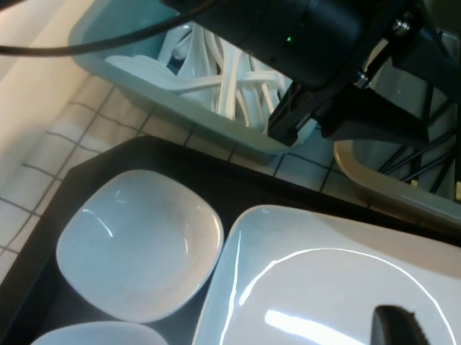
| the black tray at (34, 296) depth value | 42 centimeters. |
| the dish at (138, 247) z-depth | 45 centimeters. |
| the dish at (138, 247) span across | 12 centimeters. |
